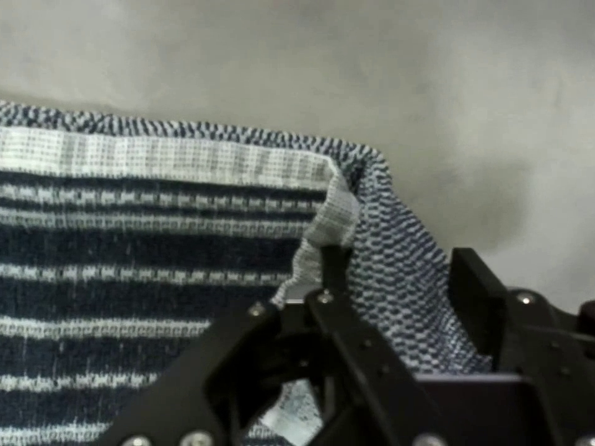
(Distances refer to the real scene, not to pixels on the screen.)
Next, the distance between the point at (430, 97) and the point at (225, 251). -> Approx. 10.5 cm
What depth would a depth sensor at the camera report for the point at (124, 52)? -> Approx. 17.0 cm
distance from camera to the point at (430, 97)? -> Approx. 18.7 cm
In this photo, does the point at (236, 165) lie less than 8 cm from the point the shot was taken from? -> Nope
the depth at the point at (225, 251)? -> Approx. 16.6 cm
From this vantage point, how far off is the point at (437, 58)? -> Approx. 18.6 cm
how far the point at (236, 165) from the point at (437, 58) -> Approx. 9.6 cm
